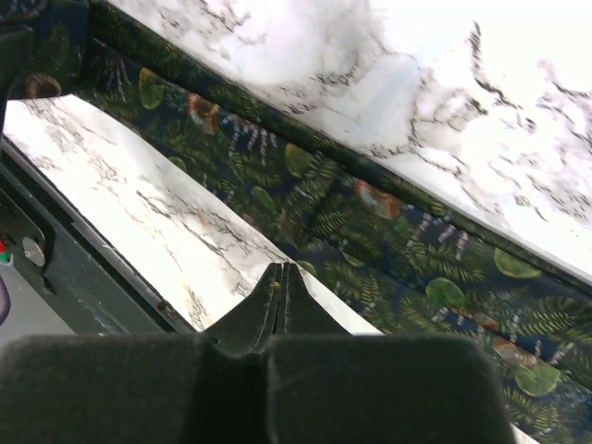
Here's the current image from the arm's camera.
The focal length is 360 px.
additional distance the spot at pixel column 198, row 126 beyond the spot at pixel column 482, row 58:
5.8 centimetres
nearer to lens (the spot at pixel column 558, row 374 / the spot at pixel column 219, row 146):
The spot at pixel column 558, row 374
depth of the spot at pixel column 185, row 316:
26.6 centimetres
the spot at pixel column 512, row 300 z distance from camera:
13.6 centimetres
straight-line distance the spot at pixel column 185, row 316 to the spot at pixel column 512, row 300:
21.3 centimetres
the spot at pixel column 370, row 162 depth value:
15.0 centimetres
